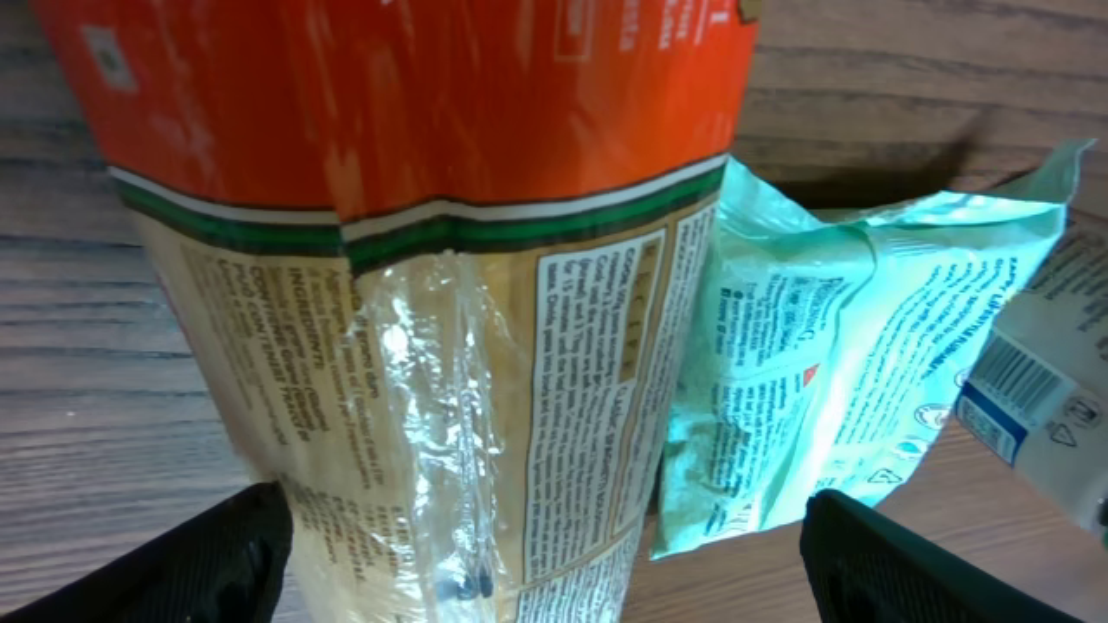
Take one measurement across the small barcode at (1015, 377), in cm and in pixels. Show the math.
Physical size ≈ 1.0 cm
Edge pixels: (1004, 396), (1029, 356)
Size in pixels = √((1029 − 1004)² + (396 − 356)²) = 47 px
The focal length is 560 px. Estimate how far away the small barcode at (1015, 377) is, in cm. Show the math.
Distance from the camera = focal length × physical size ÷ size in pixels = 560 × 1.0 ÷ 47 = 11.9 cm
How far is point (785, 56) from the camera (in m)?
0.101
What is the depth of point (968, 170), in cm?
13.1
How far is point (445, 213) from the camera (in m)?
0.065
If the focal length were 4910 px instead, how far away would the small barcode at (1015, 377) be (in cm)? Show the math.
Distance from the camera = focal length × physical size ÷ size in pixels = 4910 × 1.0 ÷ 47 = 104.5 cm
